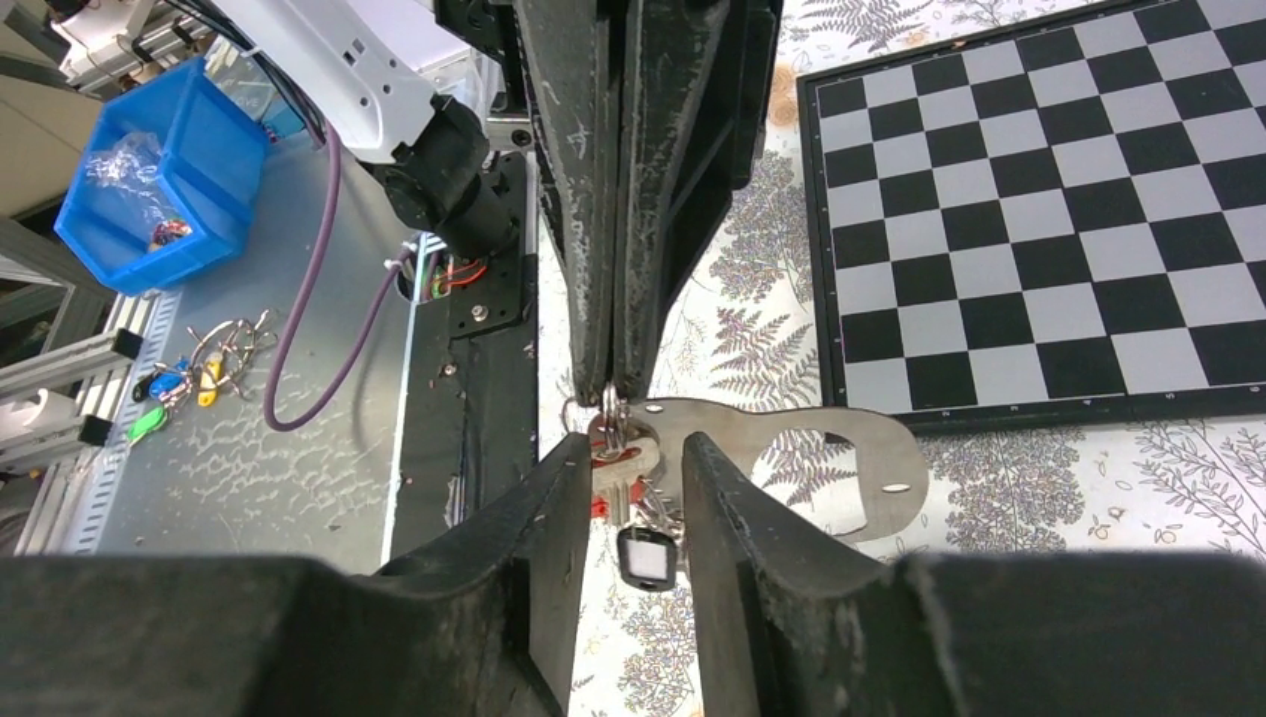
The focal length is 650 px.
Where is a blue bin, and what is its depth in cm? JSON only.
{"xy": [151, 179], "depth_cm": 68.5}
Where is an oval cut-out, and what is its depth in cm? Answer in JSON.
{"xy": [836, 463], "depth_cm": 40.1}
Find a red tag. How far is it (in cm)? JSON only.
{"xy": [641, 487], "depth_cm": 16.5}
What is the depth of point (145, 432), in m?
0.652
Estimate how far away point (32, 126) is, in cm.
224.2
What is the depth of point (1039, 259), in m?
0.391
